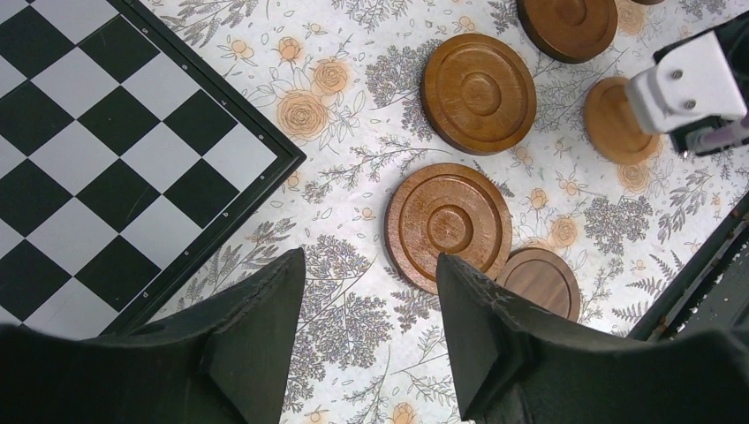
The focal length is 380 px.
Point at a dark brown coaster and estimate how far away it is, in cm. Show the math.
Location: (477, 83)
Edge pixels: (478, 34), (478, 154)
Span in the image = 154 - 34 = 120 px
True span ≈ 11.0 cm
Distance = focal length × true span / span in the image = 380 × 11.0 / 120 = 34.8 cm
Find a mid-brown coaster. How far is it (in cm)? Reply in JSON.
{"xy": [568, 26], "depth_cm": 36.7}
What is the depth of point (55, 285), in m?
0.23
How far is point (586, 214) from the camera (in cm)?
35.7
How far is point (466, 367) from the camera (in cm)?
10.6
